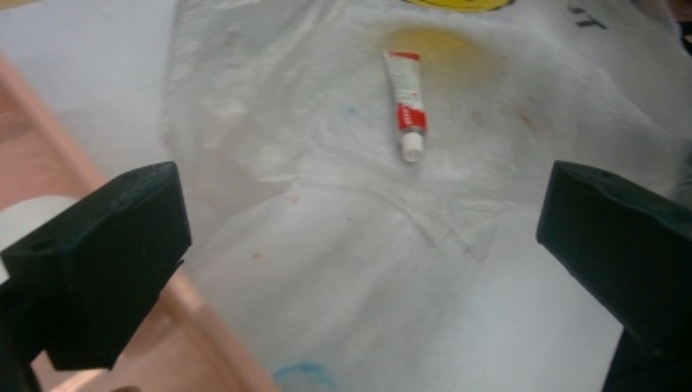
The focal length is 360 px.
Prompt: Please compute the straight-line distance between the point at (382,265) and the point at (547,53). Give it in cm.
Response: Approx. 31.0 centimetres.

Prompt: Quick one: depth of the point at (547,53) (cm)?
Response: Approx. 36.6 centimetres.

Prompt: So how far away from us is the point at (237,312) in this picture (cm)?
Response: Approx. 18.3 centimetres.

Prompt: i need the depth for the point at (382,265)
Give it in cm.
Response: Approx. 20.8 centimetres.

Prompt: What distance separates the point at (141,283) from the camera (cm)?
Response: Approx. 6.6 centimetres.

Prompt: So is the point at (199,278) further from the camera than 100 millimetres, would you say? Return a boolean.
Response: True

